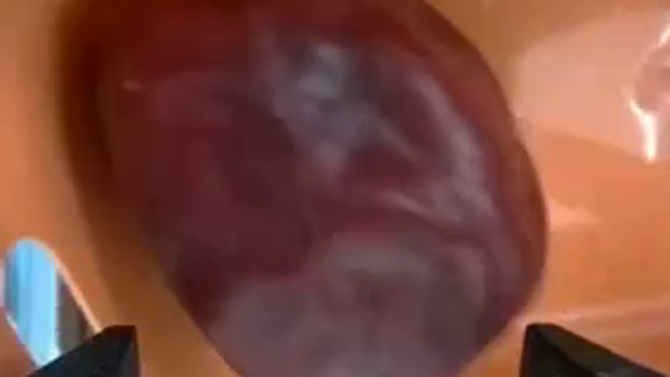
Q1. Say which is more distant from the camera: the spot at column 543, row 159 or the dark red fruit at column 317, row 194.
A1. The spot at column 543, row 159 is deeper.

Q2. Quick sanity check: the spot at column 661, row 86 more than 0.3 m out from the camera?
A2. no

